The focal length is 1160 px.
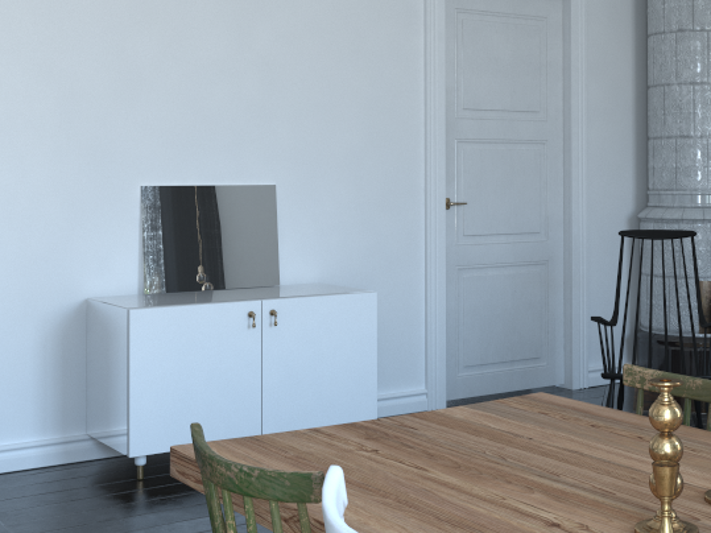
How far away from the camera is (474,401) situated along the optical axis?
6.65 meters

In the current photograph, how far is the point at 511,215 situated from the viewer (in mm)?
6726

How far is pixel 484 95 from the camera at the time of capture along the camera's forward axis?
657 cm

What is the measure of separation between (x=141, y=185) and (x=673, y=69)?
319cm

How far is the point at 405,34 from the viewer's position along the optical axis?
622 cm

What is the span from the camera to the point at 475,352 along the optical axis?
6654 mm

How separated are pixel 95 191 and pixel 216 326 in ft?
2.88

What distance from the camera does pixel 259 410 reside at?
5298mm

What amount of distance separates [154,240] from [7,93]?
36.9 inches

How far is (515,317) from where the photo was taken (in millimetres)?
6785

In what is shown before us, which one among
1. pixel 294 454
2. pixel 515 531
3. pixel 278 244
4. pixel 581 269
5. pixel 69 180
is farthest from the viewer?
pixel 581 269

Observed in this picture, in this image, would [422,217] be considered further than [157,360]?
Yes

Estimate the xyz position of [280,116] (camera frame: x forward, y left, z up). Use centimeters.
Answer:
(587, 38, 76)

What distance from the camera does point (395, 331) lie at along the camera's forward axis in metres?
6.30

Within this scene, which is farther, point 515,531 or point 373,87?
point 373,87

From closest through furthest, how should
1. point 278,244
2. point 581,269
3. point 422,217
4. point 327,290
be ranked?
point 278,244, point 422,217, point 581,269, point 327,290

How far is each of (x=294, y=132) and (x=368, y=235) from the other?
69 cm

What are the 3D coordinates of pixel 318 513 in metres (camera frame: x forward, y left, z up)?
(2.01, 0.06, -0.41)

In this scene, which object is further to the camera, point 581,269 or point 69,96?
point 581,269

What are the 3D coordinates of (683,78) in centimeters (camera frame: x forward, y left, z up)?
(665, -193, 110)

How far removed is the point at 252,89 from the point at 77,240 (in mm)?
1127

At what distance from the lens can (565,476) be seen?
87.5 inches

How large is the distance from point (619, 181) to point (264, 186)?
242 centimetres
